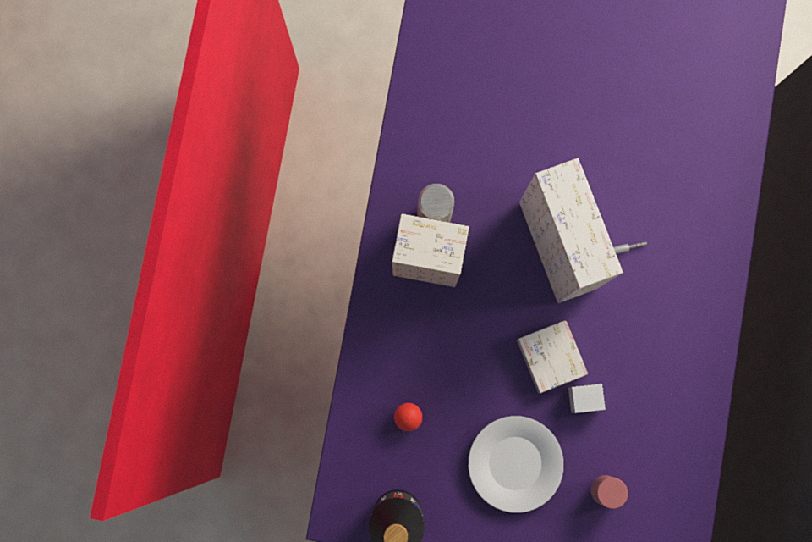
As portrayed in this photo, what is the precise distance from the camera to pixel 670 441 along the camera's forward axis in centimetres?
171.1

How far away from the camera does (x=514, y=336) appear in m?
1.73

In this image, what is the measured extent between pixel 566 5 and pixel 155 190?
1252mm

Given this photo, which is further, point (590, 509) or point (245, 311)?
point (245, 311)

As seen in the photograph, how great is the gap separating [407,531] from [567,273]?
0.42 metres

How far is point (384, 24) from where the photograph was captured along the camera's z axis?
2.72 metres

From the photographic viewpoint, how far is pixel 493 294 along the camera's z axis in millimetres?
1739

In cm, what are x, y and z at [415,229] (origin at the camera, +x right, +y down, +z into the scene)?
(1.4, -5.9, 158.4)

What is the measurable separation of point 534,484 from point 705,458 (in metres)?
0.27

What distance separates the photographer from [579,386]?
1.68 meters

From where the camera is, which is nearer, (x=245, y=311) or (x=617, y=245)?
(x=617, y=245)

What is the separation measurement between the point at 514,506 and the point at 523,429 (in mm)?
117

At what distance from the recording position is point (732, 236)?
1750 mm

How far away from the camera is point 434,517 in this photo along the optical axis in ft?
5.57

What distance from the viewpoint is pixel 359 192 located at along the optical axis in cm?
267.2

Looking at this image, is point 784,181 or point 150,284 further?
point 784,181

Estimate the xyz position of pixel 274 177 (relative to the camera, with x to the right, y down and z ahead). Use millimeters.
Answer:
(-310, -220, 2614)
